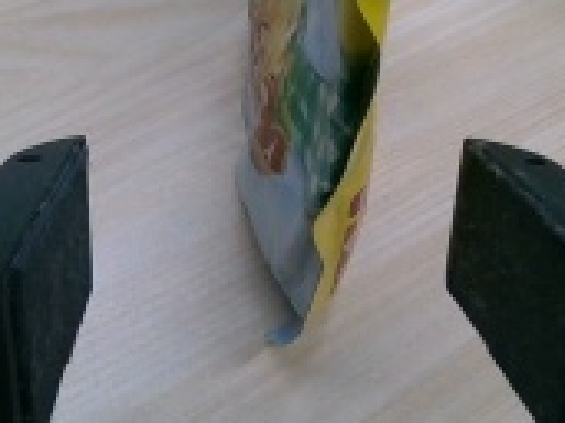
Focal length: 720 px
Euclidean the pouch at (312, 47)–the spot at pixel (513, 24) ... 14.5cm.
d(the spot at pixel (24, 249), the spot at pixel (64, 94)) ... 13.7cm.
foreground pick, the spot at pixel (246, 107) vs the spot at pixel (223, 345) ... The spot at pixel (223, 345).
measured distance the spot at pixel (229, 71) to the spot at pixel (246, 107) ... 2.5cm.
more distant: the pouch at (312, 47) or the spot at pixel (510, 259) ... The pouch at (312, 47).
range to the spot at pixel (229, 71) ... 22.0cm.
